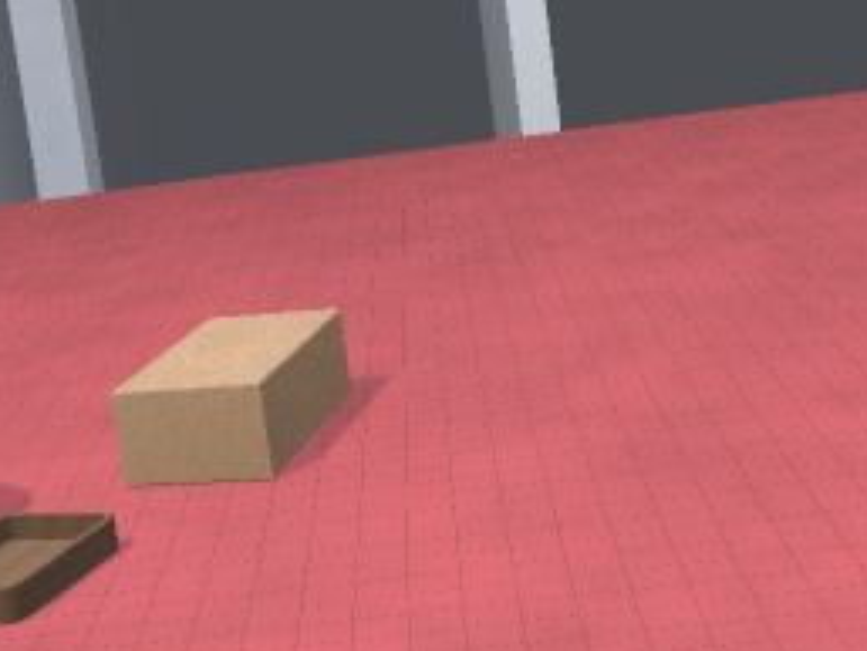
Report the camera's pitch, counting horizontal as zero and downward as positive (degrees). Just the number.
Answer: 12
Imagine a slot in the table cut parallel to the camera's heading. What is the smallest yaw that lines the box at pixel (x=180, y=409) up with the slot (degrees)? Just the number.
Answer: 13
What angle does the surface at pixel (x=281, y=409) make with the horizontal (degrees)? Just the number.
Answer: 90
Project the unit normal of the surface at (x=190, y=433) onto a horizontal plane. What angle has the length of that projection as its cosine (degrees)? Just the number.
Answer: 0
